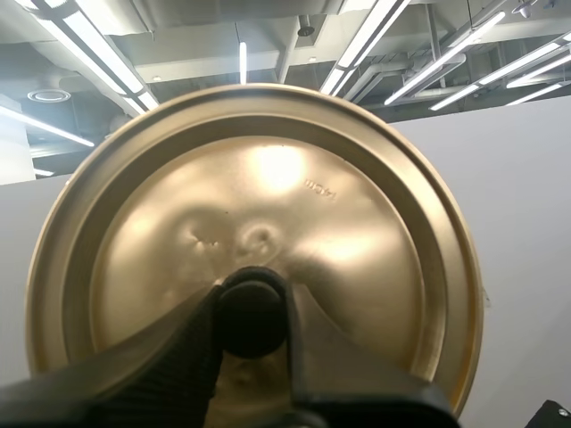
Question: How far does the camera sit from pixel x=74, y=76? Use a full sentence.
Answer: The depth of pixel x=74, y=76 is 110.3 inches.

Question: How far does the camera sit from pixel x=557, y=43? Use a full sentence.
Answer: The depth of pixel x=557, y=43 is 142.2 inches.

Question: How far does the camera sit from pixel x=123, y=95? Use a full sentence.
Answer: The depth of pixel x=123, y=95 is 105.0 inches.

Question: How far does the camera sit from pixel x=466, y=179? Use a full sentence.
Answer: The depth of pixel x=466, y=179 is 20.1 inches.

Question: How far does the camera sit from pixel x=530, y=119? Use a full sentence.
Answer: The depth of pixel x=530, y=119 is 20.6 inches.

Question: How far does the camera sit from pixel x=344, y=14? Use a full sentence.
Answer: The depth of pixel x=344, y=14 is 109.6 inches.

